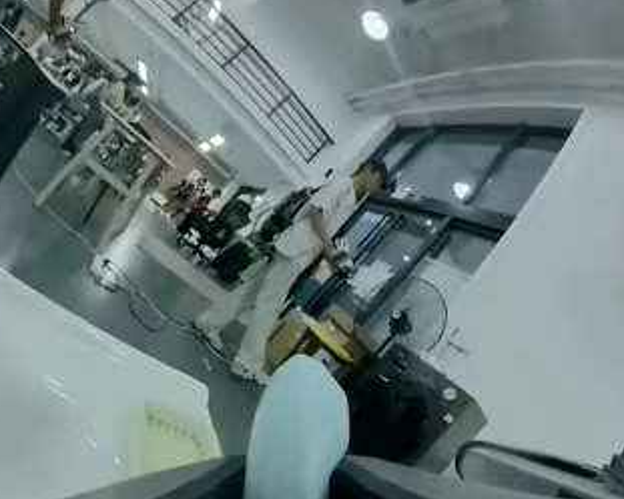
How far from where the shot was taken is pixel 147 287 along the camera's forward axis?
1.922 metres

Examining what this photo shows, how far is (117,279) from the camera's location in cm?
162.3

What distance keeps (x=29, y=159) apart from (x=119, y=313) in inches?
83.16

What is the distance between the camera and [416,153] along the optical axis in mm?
5163

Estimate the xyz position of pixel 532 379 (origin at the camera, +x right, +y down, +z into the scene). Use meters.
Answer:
(1.586, 0.849, 1.772)

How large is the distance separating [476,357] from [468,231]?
1.752 metres

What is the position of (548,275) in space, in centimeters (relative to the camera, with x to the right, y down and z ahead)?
(193.0, 13.8, 216.6)

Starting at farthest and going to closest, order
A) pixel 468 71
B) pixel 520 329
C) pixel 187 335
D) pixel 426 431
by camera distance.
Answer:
pixel 468 71
pixel 520 329
pixel 187 335
pixel 426 431

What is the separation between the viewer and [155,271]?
2377mm

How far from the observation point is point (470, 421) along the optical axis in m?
1.343

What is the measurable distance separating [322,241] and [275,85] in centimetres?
526.1

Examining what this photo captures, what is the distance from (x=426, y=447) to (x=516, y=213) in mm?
2947

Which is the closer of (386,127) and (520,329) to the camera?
(520,329)

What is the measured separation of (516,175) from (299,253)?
129.01 inches

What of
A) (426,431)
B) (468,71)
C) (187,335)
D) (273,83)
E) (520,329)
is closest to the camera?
(426,431)

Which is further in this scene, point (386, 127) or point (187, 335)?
point (386, 127)

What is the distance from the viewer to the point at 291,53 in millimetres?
5925

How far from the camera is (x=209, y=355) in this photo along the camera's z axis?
1.751 meters

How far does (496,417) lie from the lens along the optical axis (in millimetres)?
1754

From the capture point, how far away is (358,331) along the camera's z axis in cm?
278.9

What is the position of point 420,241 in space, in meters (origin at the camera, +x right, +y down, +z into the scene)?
(1.341, -0.122, 3.723)

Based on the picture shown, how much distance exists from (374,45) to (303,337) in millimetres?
5680
